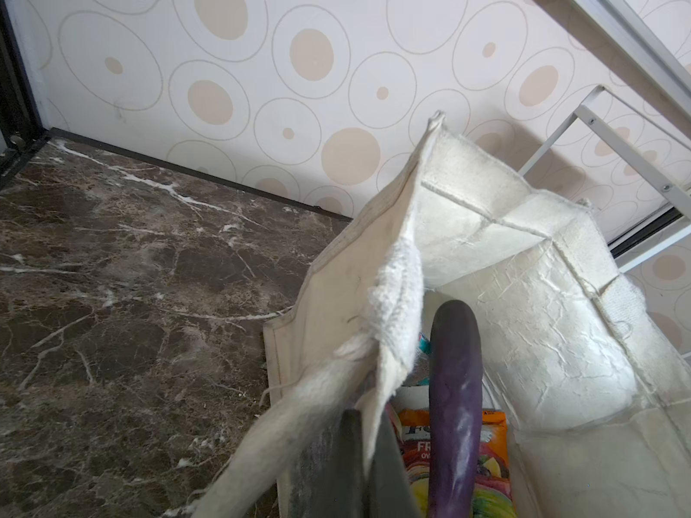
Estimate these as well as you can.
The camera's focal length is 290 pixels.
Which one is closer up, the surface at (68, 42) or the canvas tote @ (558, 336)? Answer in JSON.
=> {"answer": "canvas tote @ (558, 336)"}
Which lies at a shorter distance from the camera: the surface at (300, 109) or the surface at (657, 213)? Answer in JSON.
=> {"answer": "surface at (300, 109)"}
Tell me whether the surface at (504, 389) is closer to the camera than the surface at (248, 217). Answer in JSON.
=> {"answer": true}
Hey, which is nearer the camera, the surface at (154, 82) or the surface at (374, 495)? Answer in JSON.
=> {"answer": "surface at (374, 495)"}
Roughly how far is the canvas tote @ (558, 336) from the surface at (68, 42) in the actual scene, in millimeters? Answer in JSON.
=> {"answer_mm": 605}
